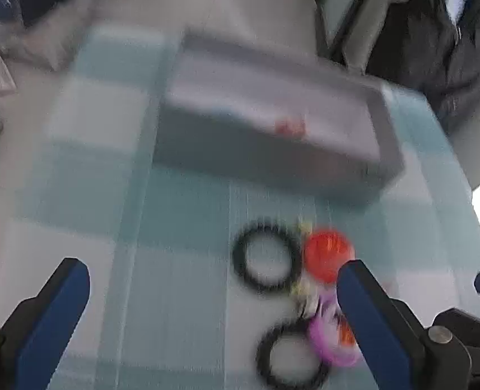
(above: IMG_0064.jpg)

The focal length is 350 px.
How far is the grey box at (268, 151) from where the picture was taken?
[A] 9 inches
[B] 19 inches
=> A
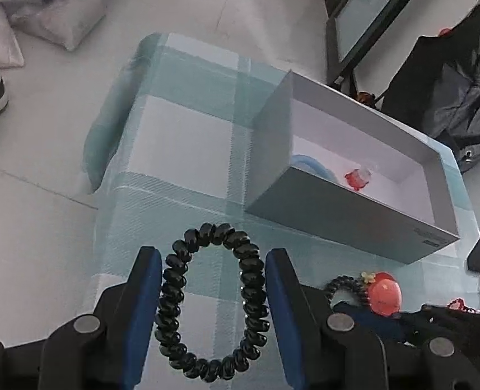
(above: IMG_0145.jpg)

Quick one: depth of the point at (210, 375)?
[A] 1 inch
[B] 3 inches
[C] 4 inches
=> C
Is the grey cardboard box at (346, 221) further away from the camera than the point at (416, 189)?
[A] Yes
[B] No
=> B
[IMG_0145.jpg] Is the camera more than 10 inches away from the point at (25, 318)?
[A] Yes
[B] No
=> A
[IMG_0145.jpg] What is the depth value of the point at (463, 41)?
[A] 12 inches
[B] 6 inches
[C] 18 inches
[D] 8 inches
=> C
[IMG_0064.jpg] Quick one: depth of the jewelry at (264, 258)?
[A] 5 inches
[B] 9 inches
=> B
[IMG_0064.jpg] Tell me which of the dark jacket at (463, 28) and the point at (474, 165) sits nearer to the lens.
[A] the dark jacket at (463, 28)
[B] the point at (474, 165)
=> A
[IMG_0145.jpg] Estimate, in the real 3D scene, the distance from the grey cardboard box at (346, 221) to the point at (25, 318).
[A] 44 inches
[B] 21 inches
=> B
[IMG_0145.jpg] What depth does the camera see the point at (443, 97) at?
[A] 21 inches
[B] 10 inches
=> A
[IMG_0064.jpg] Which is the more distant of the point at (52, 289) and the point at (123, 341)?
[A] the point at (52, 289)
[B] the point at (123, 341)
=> B
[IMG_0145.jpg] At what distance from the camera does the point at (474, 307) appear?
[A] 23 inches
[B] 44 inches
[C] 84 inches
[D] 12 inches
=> D
